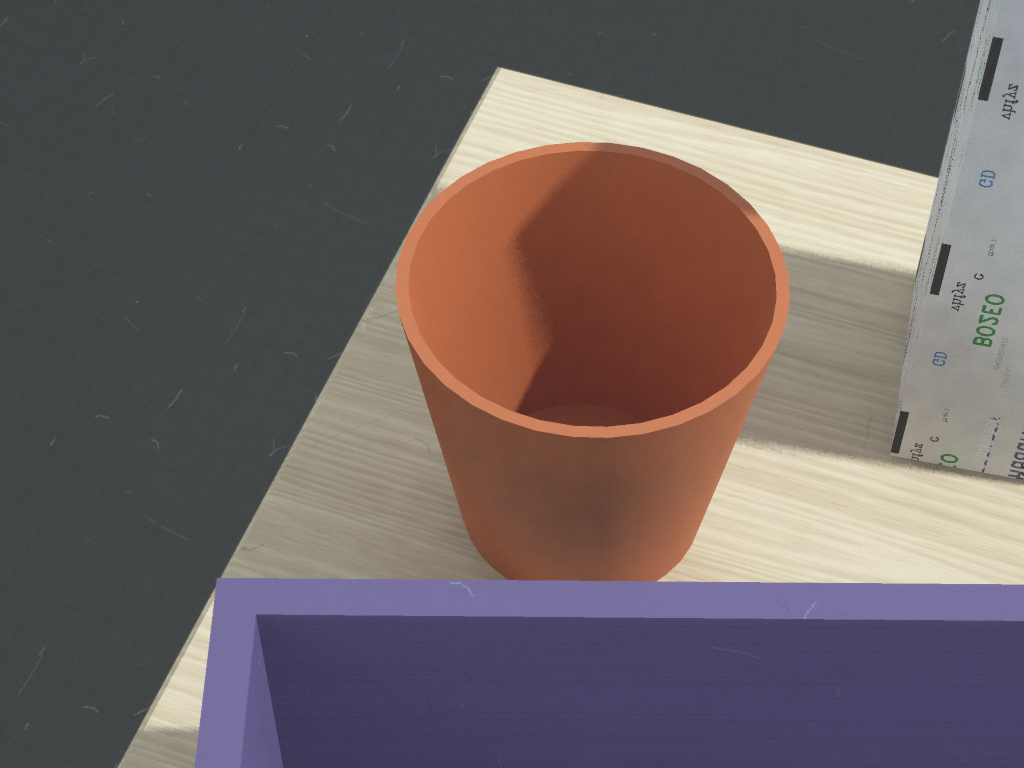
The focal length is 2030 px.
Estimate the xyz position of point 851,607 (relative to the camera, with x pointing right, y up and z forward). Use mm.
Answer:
(71, -47, 424)

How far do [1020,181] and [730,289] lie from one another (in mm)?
75

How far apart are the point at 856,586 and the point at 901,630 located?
0.51 inches

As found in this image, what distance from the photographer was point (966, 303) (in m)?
0.490

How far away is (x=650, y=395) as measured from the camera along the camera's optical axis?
538mm

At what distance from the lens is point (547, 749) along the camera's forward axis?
46.7 centimetres

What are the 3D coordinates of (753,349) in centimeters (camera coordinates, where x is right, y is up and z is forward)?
(5.7, 0.8, 48.0)

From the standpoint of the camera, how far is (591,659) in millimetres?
436

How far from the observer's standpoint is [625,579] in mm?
506

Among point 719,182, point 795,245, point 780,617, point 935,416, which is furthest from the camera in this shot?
point 795,245

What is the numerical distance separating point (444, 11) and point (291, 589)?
3.946 feet

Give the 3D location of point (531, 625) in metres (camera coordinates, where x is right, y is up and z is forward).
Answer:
(0.004, -0.051, 0.426)

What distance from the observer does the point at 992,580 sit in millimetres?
518

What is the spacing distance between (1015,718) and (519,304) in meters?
0.160

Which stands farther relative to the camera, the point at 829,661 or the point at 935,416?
the point at 935,416

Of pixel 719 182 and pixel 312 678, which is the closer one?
pixel 312 678

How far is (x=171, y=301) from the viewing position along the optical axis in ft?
4.577

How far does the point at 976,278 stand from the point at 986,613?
0.311 ft

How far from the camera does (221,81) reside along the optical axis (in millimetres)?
1532

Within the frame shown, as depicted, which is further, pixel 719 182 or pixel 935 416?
pixel 935 416

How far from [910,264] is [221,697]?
10.44 inches

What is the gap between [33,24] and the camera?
157.2cm

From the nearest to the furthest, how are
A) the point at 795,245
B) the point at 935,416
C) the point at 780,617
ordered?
1. the point at 780,617
2. the point at 935,416
3. the point at 795,245
